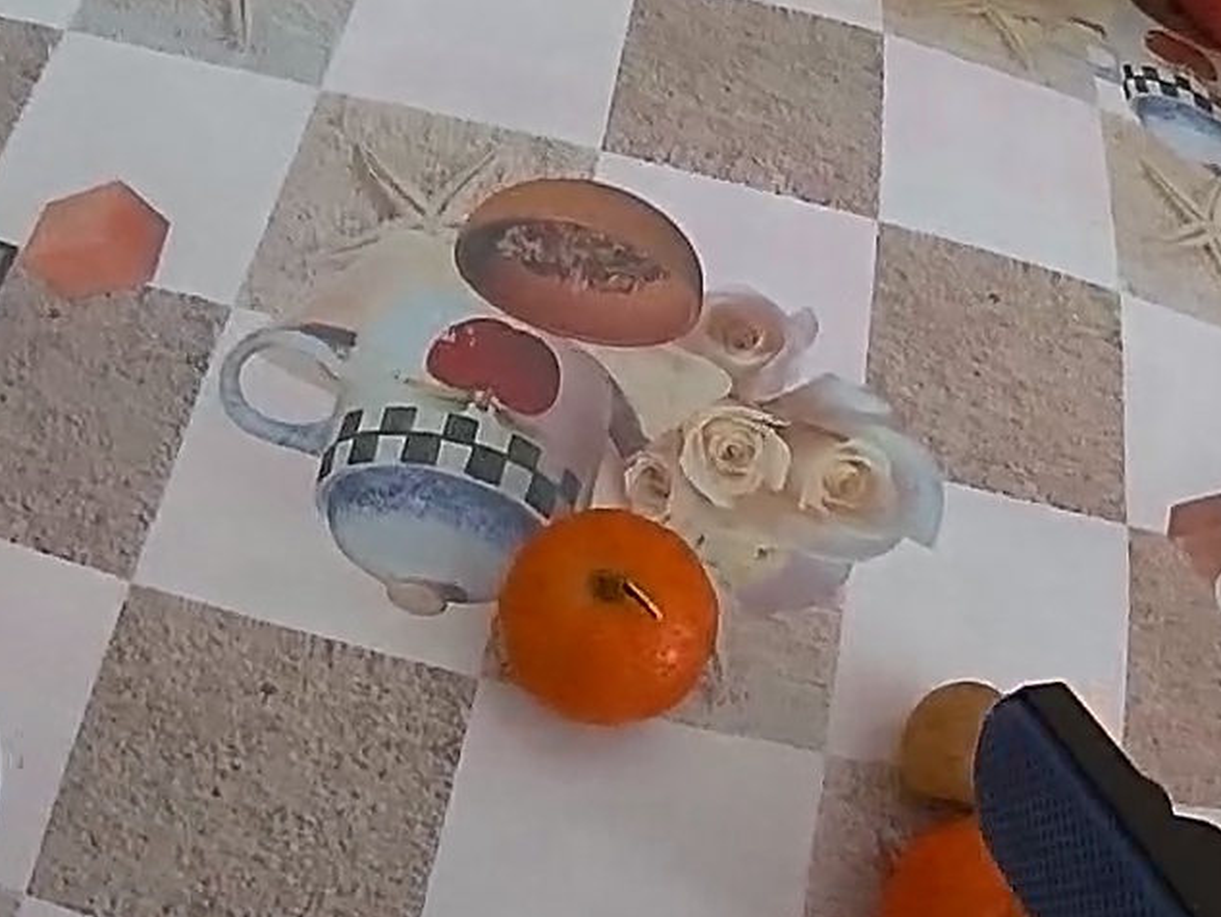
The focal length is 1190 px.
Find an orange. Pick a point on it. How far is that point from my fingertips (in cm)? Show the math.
Where the fingertips would meet: at (472, 646), depth ≈ 13.1 cm
Orange: at (609, 611), depth ≈ 19.0 cm
Ahead = object depth - fingertip depth = 19.0 - 13.1 = 5.9 cm
Right of the fingertips ≈ 2.2 cm
Down from the fingertips ≈ 1.0 cm
Distance = sqrt(ahead^2 + right^2 + down^2) = sqrt(5.9^2 + 2.2^2 + 1.0^2) = 6.4 cm
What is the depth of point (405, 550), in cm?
22.2
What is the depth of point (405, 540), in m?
0.223
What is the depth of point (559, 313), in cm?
25.1
